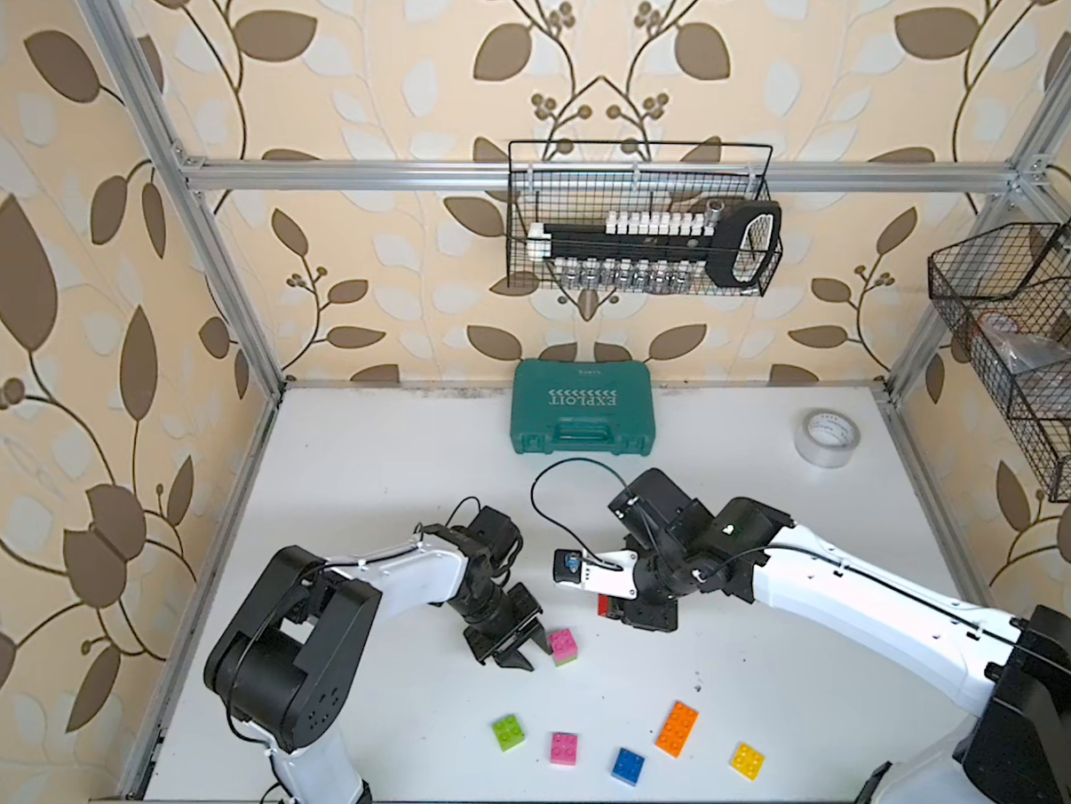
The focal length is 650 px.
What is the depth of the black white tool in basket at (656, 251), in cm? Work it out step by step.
Actual size ≈ 11.2 cm
Edge pixels: (654, 210), (657, 292)
Apparent size = √((657 - 654)² + (292 - 210)²) = 82 px
Distance = focal length · actual size / apparent size = 650 · 11.2 / 82 = 88.8 cm
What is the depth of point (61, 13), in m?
0.76
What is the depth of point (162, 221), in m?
0.94
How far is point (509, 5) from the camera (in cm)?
78.4
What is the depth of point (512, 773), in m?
0.83
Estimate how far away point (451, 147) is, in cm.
91.4
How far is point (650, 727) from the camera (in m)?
0.84
